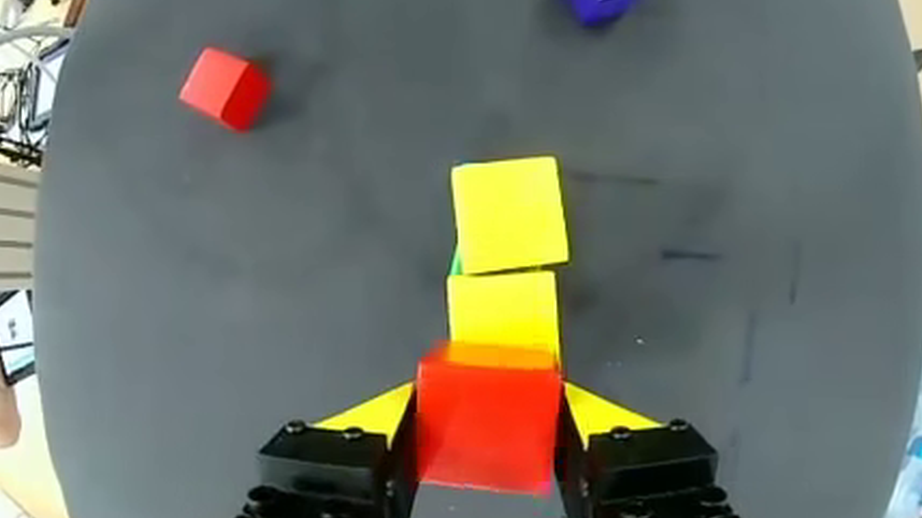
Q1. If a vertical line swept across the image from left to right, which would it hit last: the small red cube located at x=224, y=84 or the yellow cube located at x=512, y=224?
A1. the yellow cube

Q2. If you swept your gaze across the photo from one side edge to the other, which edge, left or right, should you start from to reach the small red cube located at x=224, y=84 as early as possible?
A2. left

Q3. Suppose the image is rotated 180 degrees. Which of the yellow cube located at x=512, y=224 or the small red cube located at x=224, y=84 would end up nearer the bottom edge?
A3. the small red cube

